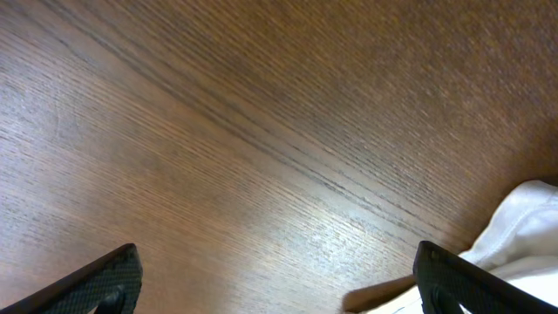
Which direction and how far sideways to align the fingertips with the white garment at pixel (x=519, y=231)?
A: 16 centimetres left
B: 16 centimetres right
B
If the gripper moves 4 centimetres in the direction it points, is it still short of the white garment at pixel (x=519, y=231), or not?
A: No
B: Yes
B
